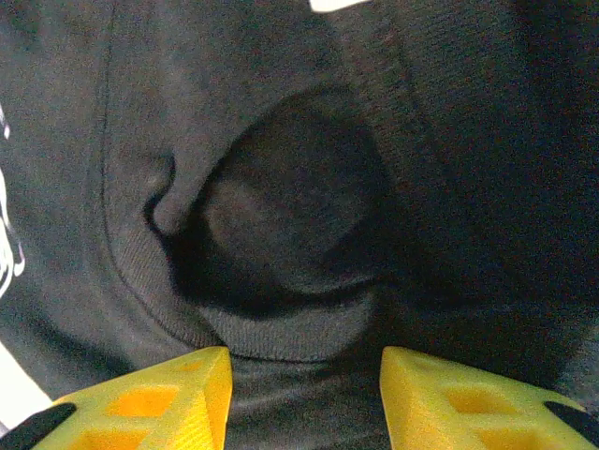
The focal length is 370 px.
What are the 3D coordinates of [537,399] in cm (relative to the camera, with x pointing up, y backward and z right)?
(-3.0, -6.4, 4.1)

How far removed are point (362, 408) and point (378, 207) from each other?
51mm

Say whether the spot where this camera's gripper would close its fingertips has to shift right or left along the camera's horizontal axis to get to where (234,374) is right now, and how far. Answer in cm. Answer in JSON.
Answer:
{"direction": "left", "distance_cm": 1.9}

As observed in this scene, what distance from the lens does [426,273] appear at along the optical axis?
85 mm

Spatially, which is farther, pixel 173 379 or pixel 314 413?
pixel 314 413

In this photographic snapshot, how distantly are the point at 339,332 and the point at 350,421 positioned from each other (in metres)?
0.026

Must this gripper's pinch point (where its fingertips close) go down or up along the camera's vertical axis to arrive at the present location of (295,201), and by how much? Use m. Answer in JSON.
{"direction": "up", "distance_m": 0.041}

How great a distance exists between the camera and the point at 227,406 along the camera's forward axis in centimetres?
9.2

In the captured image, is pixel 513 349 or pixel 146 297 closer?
pixel 513 349

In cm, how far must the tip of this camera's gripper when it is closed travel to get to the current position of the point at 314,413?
1.5

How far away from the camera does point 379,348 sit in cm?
8.8

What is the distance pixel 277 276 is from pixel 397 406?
0.041 meters

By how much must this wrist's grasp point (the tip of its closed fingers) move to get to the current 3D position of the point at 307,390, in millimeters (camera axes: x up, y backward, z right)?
(-7, -2, 0)

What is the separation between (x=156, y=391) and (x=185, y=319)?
3.1 cm

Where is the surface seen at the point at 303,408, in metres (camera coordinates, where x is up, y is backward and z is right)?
(-0.048, -0.097, 0.001)

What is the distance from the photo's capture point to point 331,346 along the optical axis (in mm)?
88

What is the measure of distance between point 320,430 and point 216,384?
3.4cm

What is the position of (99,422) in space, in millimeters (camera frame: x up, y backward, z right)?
(-32, -59, -33)

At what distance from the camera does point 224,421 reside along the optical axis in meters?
0.087

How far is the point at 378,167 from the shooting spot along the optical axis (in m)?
0.084

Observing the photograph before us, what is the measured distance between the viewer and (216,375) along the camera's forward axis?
81 mm

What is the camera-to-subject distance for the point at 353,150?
0.085 m

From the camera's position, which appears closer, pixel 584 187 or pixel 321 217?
pixel 584 187

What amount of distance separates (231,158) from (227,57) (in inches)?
0.94

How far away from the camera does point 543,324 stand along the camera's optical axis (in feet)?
0.244
